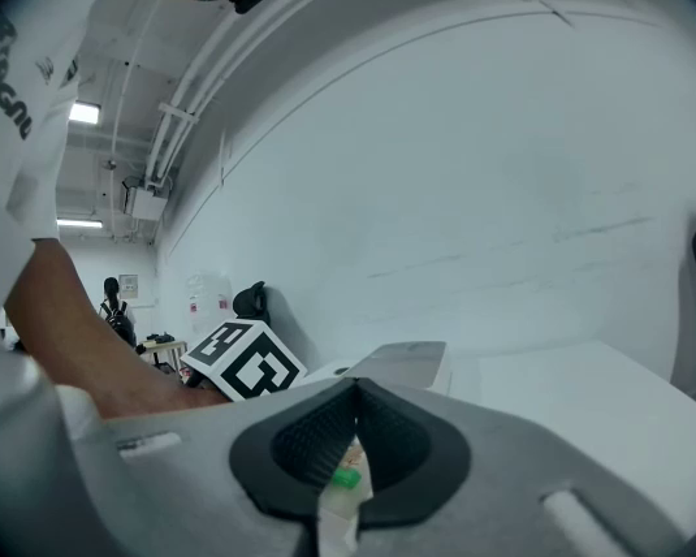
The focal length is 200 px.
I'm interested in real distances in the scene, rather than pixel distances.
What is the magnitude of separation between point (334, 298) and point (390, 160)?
57.1 cm

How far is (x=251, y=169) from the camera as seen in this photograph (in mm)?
1158

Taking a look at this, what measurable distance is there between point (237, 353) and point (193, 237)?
2.375 metres

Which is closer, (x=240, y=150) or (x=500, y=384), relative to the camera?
(x=500, y=384)

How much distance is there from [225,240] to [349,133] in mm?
1151

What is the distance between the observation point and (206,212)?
160.8 centimetres

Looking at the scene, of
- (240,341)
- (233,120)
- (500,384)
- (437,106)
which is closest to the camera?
(240,341)

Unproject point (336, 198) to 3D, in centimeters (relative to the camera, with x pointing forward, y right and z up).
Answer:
(77.7, -5.0, 33.0)

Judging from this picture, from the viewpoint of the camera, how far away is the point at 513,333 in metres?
0.443

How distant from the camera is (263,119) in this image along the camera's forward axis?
1.163 m

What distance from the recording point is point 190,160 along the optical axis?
212.1 centimetres

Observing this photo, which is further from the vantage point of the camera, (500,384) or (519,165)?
(519,165)

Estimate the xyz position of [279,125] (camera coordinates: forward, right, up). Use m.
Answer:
(1.012, -0.439, 0.949)

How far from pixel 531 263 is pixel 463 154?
393 millimetres

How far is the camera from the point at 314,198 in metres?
0.843

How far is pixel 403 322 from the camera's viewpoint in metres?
0.632

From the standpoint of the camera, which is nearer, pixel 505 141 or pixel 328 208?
pixel 505 141

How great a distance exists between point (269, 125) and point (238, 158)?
39.8 cm

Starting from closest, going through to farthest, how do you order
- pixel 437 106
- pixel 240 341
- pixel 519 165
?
1. pixel 240 341
2. pixel 519 165
3. pixel 437 106

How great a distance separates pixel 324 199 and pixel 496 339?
2.672 feet

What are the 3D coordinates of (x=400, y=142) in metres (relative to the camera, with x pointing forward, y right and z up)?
(0.620, 0.186, 0.500)

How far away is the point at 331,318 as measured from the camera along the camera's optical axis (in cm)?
80.0

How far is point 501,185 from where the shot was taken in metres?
0.452
